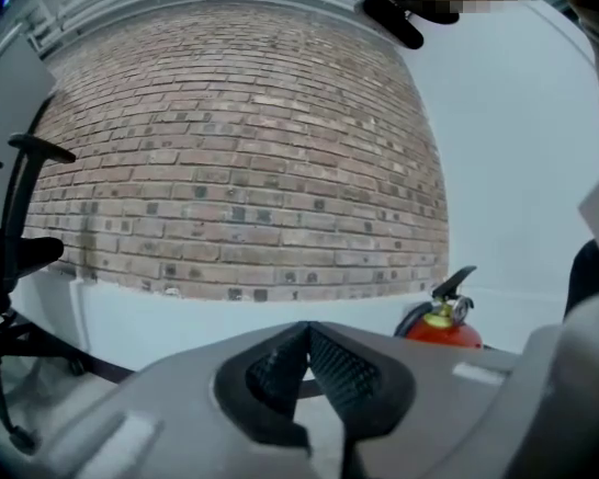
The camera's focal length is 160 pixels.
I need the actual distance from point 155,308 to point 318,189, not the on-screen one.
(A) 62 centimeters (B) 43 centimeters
A
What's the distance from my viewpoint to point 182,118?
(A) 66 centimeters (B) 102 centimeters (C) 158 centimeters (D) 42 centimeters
D
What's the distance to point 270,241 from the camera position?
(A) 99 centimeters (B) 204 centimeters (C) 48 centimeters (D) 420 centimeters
C
